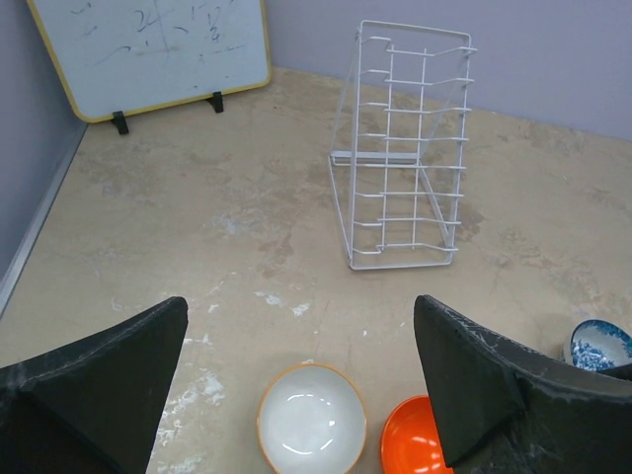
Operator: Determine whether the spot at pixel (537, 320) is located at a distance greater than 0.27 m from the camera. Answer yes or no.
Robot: yes
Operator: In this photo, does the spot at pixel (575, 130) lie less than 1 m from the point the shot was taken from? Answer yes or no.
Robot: yes
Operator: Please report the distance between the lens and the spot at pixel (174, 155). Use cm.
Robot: roughly 55.4 cm
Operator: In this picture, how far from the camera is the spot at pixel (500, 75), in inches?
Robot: roughly 28.0 in
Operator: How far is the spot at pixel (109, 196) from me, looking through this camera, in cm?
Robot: roughly 50.2 cm
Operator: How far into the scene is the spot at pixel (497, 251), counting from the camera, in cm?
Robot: roughly 59.9 cm
